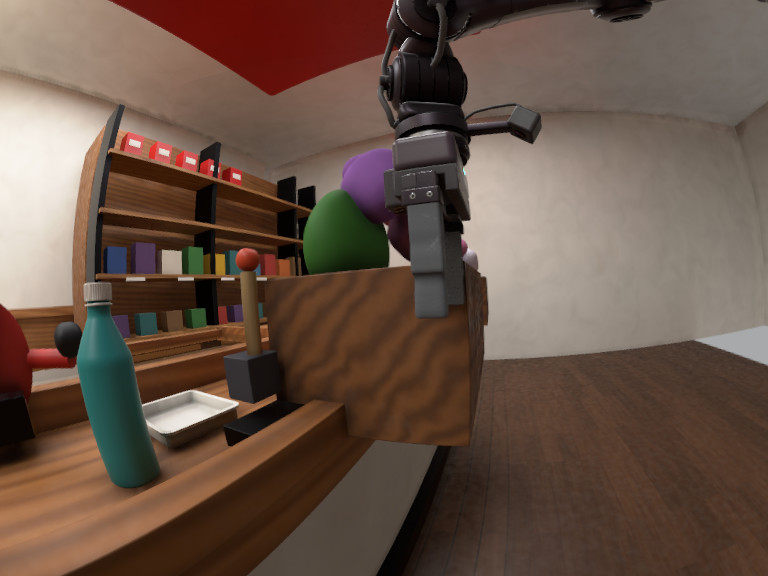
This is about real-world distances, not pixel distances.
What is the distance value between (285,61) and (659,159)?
5215mm

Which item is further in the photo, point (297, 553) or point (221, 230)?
point (221, 230)

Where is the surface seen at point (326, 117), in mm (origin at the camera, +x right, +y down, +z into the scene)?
(-844, -2502, 3872)

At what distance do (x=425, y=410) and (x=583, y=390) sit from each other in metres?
2.940

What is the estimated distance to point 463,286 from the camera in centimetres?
30.2

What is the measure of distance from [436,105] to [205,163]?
10.718 feet

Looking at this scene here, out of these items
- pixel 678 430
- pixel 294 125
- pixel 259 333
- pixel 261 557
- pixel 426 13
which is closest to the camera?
pixel 426 13

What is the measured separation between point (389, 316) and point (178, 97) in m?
4.197

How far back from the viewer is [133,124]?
2.517m

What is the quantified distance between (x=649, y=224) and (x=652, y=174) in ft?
2.716

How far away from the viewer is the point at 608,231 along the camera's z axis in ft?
11.247

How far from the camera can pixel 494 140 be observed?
397.3 cm

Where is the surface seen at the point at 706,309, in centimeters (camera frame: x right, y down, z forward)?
(508.9, 33.9, 275.8)

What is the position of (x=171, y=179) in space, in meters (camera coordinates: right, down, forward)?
(-2.090, -1.067, 2.308)

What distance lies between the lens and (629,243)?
3.307m

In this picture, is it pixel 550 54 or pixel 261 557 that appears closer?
pixel 261 557

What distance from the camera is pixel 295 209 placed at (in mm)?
4028

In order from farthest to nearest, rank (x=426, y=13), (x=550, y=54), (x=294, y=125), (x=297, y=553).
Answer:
1. (x=294, y=125)
2. (x=550, y=54)
3. (x=297, y=553)
4. (x=426, y=13)

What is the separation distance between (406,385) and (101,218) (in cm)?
255.9

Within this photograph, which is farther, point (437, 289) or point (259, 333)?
point (259, 333)

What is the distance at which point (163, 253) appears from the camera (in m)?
2.123

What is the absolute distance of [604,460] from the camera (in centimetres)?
126.7

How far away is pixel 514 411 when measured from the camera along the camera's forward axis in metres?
2.279
